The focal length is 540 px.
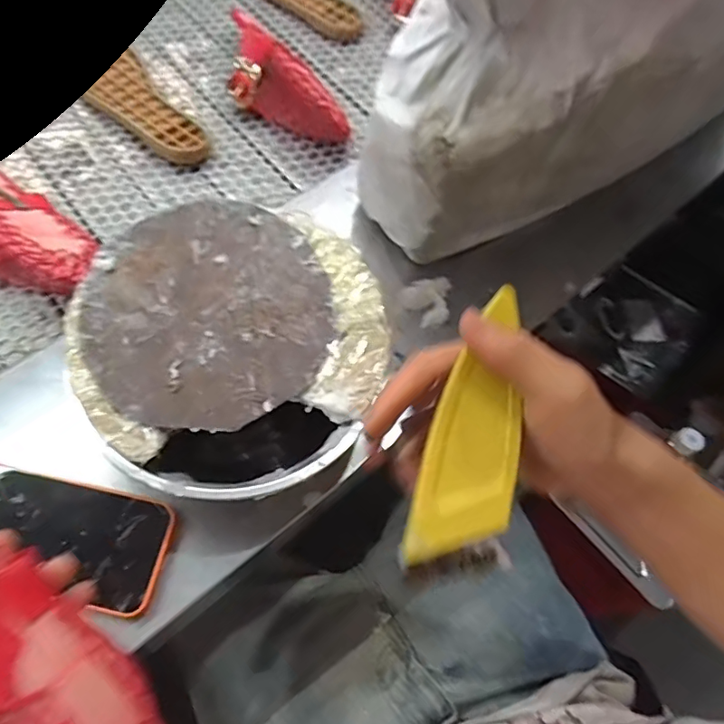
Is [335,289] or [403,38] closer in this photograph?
[335,289]

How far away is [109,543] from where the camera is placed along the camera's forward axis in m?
0.348

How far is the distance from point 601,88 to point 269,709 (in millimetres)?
517

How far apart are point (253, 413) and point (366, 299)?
121 millimetres

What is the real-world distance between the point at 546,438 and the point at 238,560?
23.1 centimetres

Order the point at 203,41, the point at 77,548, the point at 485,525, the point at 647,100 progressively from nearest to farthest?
the point at 485,525 < the point at 77,548 < the point at 647,100 < the point at 203,41

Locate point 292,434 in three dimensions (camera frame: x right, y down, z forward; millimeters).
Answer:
(-54, 57, 414)

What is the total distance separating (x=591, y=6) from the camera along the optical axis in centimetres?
36.7

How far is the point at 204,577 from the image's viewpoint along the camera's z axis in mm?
361

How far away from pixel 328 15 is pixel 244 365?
50.3 centimetres

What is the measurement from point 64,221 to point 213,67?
27.3 centimetres

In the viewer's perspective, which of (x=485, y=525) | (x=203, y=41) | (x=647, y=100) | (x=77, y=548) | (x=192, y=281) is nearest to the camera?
(x=485, y=525)

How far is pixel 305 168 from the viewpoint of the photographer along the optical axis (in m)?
0.588

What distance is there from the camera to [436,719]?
41.7 cm

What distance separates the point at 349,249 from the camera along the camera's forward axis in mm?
427

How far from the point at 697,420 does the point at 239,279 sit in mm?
1113

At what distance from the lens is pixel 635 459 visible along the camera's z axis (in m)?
0.285

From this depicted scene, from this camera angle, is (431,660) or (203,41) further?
(203,41)

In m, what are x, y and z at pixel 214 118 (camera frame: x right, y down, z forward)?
(-0.159, -0.258, 0.601)

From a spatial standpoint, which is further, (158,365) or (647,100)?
(647,100)

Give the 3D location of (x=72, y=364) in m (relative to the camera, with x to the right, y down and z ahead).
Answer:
(-0.196, 0.002, 0.352)

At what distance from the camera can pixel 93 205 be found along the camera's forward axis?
20.75 inches

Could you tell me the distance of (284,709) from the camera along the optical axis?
0.423m
